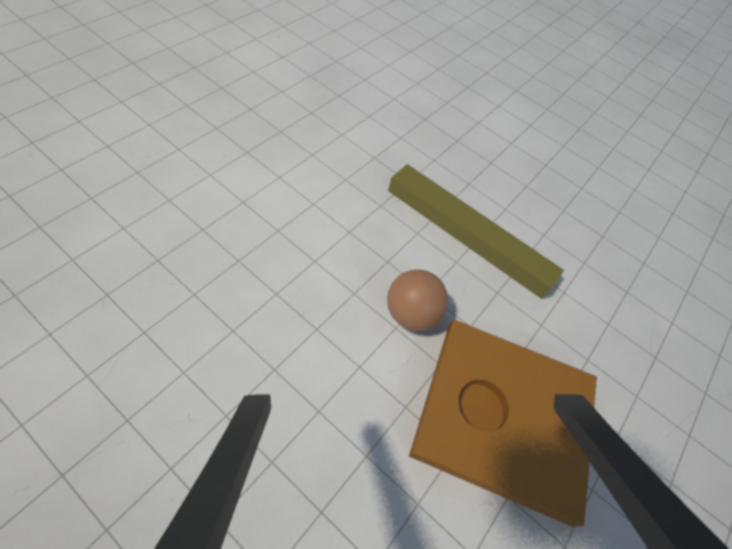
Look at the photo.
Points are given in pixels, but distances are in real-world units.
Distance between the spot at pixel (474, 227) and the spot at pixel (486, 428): 98 mm
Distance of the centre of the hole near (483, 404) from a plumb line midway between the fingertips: 50 mm
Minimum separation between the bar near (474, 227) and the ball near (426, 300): 39 mm
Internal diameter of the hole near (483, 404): 21 mm
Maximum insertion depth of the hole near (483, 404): 6 mm
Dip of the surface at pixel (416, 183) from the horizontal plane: 0°
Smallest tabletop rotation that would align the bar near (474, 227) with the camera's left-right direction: 39°
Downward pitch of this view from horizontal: 58°
